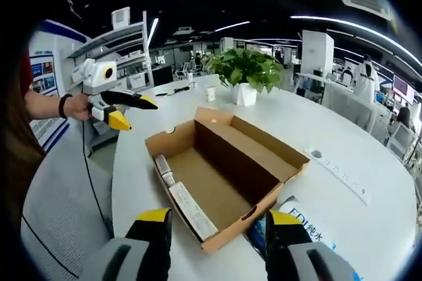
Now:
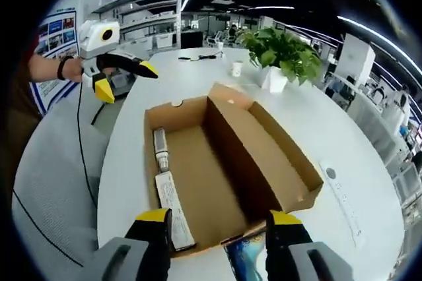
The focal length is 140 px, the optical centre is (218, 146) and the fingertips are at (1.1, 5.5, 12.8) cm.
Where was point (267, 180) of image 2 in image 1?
[264, 168]
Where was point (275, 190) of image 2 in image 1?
[272, 173]
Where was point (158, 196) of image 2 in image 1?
[176, 202]
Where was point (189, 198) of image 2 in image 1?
[203, 197]
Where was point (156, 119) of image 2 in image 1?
[155, 147]
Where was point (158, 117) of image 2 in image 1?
[156, 144]
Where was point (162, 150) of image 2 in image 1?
[166, 171]
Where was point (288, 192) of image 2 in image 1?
[282, 173]
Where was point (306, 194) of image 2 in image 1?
[295, 171]
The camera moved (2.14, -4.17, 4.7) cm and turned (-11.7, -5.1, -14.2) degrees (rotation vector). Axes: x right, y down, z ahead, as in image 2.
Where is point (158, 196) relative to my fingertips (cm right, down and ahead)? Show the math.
In image 1: (176, 202)
Lens distortion: noticeable, but triangulation still works here
Corrected for the turn = (176, 202) rotated by (11.7, 5.1, 14.2) degrees = (183, 161)
Disparity in y = 161 - 196 = -35 px
Pixels from centre = 161 - 146 = 15 px
Depth = (focal length * move down - pixels from centre * move ahead) / disparity = (140 * (-4.17) - 15 * 4.7) / (-35) = (-583.8 - 70.5) / (-35) = -654.3 / (-35) = 18.7 cm
Right of the camera ≈ -8.9 cm
Down from the camera ≈ 7.5 cm
Offset = (right, down, depth) - fingertips = (-8.9, 7.5, 18.7) - (1.1, 5.5, 12.8) = (-10.0, 2.0, 5.9) cm
Is that point where the fingertips would close? no
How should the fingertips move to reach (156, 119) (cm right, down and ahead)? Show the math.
In image 1: (155, 147)
Lens distortion: small
Corrected for the turn = (155, 147) rotated by (11.7, 5.1, 14.2) degrees = (173, 105)
Disparity in x = 173 - 156 = 17 px
Pixels from centre = 173 - 218 = -45 px
Depth = (focal length * move right - pixels from centre * move ahead) / disparity = (140 * 2.14 - (-45) * 4.7) / 17 = (299.6 - (-211.5)) / 17 = 511.1 / 17 = 30.1 cm
Right of the camera ≈ -14.4 cm
Down from the camera ≈ -6.4 cm
Offset = (right, down, depth) - fingertips = (-14.4, -6.4, 30.1) - (1.1, 5.5, 12.8) = (-15.5, -11.9, 17.3) cm
Is that point where the fingertips would close? no
